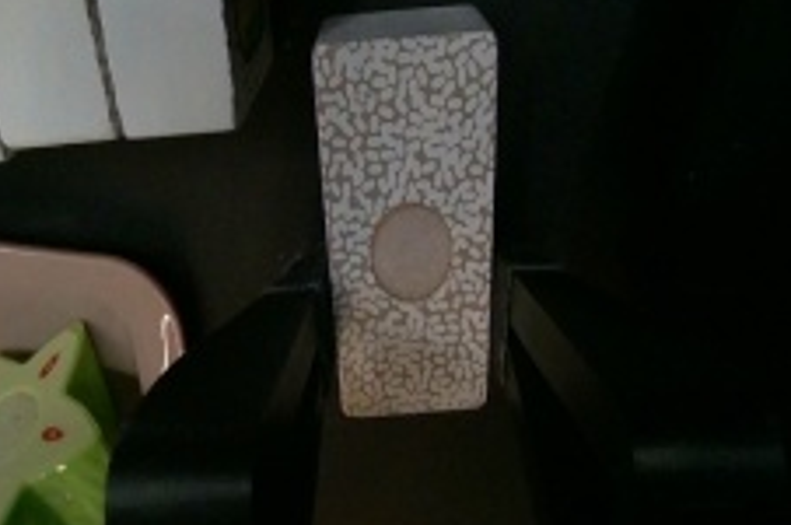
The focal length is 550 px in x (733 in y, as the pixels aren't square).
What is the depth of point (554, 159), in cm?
13.7
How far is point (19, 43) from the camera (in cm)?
9.3
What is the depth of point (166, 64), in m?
0.09
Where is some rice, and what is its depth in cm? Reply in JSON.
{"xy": [414, 208], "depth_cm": 11.6}
